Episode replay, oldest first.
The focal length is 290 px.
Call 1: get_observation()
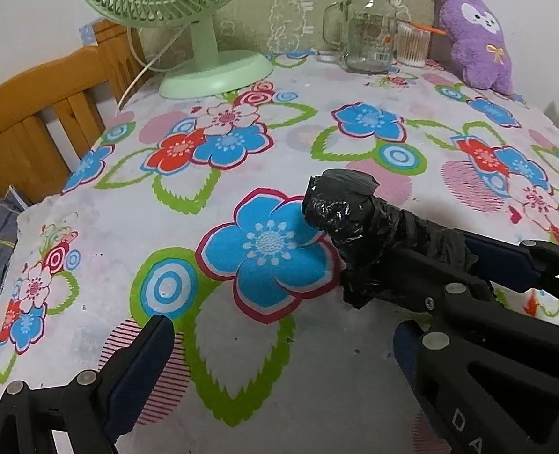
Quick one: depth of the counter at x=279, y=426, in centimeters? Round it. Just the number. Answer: 11
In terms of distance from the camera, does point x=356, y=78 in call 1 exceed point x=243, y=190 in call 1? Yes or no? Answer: yes
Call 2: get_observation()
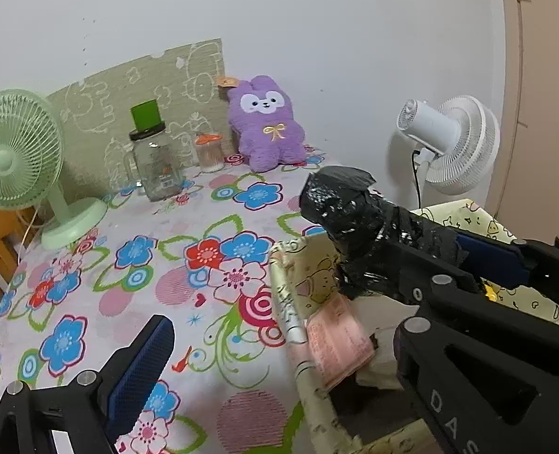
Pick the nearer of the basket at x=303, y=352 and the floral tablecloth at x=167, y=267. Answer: basket
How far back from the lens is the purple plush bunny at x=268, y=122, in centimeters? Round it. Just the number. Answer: 55
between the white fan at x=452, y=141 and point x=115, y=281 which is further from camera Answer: white fan at x=452, y=141
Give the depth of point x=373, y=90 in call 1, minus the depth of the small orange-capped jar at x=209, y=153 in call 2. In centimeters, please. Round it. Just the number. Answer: -25
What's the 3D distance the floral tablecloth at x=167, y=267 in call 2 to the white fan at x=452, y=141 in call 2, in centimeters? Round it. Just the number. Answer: 71
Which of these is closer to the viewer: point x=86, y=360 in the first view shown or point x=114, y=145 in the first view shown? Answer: point x=86, y=360 in the first view shown
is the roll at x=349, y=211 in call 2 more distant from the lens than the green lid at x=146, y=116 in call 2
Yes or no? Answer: no
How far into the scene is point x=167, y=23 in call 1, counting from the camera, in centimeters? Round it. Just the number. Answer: 25
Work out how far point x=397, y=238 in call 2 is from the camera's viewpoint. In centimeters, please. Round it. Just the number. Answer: 12
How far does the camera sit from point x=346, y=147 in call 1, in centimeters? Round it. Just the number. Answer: 24
